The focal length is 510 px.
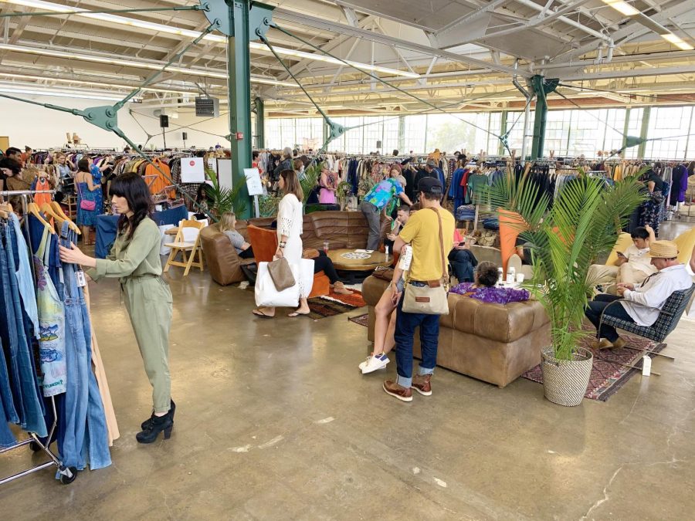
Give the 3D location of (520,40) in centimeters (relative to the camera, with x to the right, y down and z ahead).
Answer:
(289, -366, 855)

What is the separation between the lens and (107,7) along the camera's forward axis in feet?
27.0

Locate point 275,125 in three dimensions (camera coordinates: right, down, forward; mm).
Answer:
(-3852, -7209, 27406)

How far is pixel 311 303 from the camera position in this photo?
5.52m

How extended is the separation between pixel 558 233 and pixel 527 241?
1.19 ft

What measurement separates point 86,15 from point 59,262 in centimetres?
653

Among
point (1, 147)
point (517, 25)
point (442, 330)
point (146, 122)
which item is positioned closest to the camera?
point (442, 330)

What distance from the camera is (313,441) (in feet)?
9.61

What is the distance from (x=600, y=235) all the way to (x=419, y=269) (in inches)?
46.8

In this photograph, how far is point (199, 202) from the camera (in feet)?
29.8

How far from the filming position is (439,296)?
128 inches

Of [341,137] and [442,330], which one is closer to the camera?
[442,330]

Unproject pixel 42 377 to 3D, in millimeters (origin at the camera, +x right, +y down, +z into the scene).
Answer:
(-1451, 554, 2441)

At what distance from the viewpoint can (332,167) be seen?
1191 cm

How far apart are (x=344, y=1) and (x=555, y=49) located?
16.1 ft

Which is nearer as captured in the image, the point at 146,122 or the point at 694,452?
the point at 694,452

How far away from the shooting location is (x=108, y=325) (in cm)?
477

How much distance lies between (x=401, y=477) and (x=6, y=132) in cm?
2054

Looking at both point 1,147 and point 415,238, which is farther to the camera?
point 1,147

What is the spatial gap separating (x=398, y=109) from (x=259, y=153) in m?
11.6

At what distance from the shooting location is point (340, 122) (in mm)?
26078

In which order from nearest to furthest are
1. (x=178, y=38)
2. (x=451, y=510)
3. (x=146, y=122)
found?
(x=451, y=510) → (x=178, y=38) → (x=146, y=122)

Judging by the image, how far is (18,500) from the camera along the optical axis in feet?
7.88
